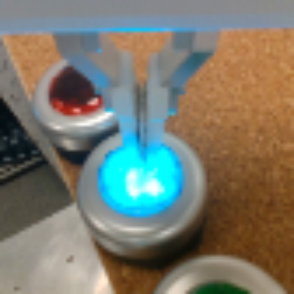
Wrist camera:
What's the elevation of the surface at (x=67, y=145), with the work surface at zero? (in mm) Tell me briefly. It's 23 mm up.
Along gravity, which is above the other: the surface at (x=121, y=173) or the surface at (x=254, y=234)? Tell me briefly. It's the surface at (x=121, y=173).
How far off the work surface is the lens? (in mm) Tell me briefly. The camera is at 201 mm.
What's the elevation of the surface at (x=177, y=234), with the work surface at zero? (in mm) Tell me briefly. Its height is 32 mm.
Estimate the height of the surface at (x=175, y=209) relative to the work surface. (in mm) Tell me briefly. Its height is 39 mm.
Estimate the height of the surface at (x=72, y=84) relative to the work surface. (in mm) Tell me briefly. Its height is 41 mm.
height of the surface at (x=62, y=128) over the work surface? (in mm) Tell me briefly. Its height is 36 mm.
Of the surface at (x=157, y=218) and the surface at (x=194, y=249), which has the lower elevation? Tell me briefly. It's the surface at (x=194, y=249).
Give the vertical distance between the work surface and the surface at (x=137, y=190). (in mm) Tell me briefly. Its height is 55 mm.
